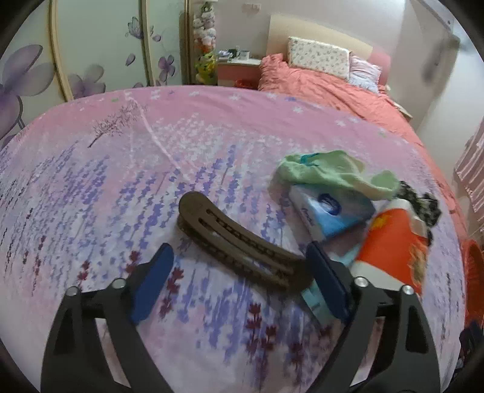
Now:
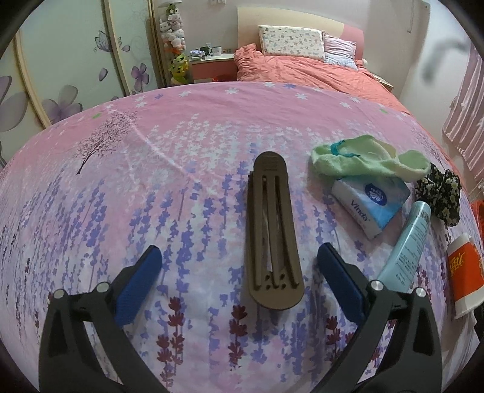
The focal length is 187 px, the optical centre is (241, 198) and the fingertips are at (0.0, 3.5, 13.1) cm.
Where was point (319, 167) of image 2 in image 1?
[281, 172]
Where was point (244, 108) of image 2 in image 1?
[239, 113]
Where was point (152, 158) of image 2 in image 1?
[149, 145]
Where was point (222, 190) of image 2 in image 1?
[194, 178]
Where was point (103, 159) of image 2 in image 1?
[112, 139]
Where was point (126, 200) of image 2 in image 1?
[122, 173]
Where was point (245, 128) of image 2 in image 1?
[232, 131]
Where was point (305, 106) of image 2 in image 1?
[297, 119]
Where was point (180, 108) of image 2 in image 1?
[185, 106]
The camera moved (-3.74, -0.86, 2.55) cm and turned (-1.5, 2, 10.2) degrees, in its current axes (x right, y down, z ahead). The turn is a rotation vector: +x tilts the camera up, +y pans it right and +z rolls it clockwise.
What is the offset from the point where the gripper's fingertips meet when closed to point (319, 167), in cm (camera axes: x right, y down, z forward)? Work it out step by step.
Same point in image 1: (281, 172)
Lens distortion: too large to triangulate
Depth by eye ~ 13.8 cm
Right of the camera ~ 6.2 cm
Down from the camera ~ -2.4 cm
From the fingertips = (right, down, depth) - fingertips = (6.2, -2.4, 13.8) - (0.0, 3.5, 13.1) = (6.2, -5.9, 0.7) cm
Is that point where the fingertips would close? no
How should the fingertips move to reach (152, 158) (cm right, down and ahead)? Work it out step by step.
Same point in image 1: (149, 145)
Lens distortion: too large to triangulate
Depth by eye ~ 16.5 cm
Right of the camera ~ -8.7 cm
Down from the camera ~ -3.8 cm
From the fingertips = (right, down, depth) - fingertips = (-8.7, -3.8, 16.5) - (0.0, 3.5, 13.1) = (-8.7, -7.3, 3.4) cm
Is that point where the fingertips would close? no
